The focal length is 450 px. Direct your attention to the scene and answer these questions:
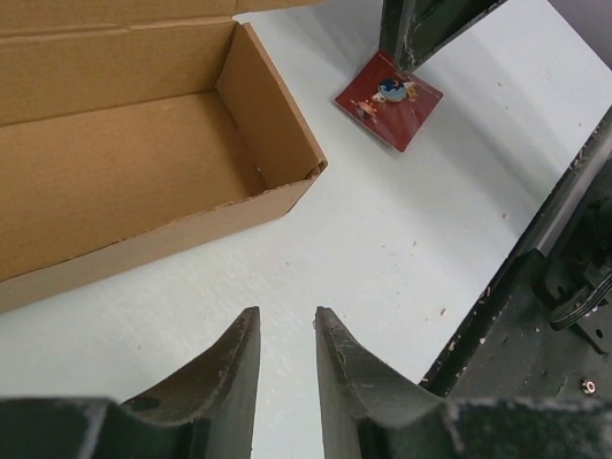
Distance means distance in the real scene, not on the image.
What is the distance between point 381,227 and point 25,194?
0.196 meters

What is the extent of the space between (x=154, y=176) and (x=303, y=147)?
0.080 metres

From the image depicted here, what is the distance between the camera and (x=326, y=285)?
252 millimetres

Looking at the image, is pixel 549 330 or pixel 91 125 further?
pixel 549 330

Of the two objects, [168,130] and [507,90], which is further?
[507,90]

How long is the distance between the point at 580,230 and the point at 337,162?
0.670ft

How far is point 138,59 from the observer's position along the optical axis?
0.727 ft

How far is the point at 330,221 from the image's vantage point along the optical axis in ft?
0.886

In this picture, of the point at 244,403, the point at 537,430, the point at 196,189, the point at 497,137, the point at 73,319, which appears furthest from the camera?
the point at 497,137

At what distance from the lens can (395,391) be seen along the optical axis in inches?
3.04

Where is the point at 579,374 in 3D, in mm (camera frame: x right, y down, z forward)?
(183, 98, 301)

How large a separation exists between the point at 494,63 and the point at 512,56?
0.033 m

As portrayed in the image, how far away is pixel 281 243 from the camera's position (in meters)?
0.250

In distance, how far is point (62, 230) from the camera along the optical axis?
0.672 feet

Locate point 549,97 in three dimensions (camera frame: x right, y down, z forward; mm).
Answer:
(229, -124, 436)

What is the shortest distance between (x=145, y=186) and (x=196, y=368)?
0.161 metres

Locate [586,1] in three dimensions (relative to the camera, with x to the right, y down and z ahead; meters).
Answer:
(0.325, -0.264, 0.543)

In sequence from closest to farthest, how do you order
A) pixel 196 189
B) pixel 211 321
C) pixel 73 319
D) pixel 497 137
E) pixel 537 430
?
pixel 537 430 → pixel 73 319 → pixel 211 321 → pixel 196 189 → pixel 497 137

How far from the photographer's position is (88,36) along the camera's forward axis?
196 millimetres

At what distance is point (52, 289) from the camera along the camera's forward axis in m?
0.183

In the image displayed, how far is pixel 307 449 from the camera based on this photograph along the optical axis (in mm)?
212

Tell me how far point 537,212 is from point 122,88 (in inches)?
12.29

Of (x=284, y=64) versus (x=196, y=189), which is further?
(x=284, y=64)
